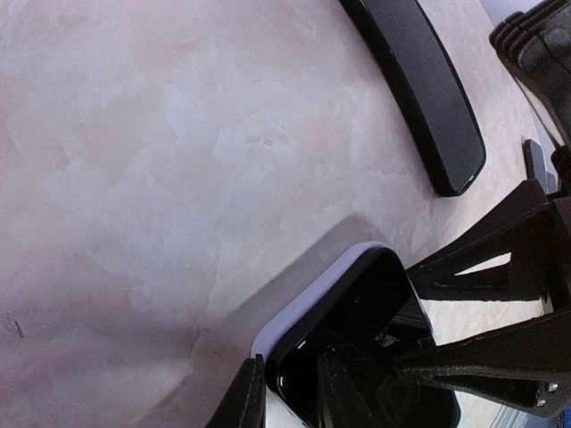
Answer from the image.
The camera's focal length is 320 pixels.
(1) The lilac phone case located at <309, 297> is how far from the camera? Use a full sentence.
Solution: The camera is separated from the lilac phone case located at <309, 297> by 11.2 cm.
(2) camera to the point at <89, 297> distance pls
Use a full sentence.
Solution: The point at <89, 297> lies at roughly 8.0 cm from the camera.
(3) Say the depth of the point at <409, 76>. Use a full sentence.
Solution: Looking through the camera, the point at <409, 76> is about 15.4 cm away.
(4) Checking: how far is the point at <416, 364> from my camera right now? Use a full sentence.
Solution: Measured from the camera, the point at <416, 364> is 10.3 cm away.
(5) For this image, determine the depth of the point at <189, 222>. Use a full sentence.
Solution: Looking through the camera, the point at <189, 222> is about 9.9 cm away.
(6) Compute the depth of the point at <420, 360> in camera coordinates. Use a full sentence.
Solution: In this image, the depth of the point at <420, 360> is roughly 10.3 cm.
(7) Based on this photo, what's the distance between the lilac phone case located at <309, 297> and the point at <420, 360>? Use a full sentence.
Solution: Going straight from the lilac phone case located at <309, 297> to the point at <420, 360> covers 5.0 cm.
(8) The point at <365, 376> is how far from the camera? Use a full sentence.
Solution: The scene depth at the point at <365, 376> is 10.4 cm.
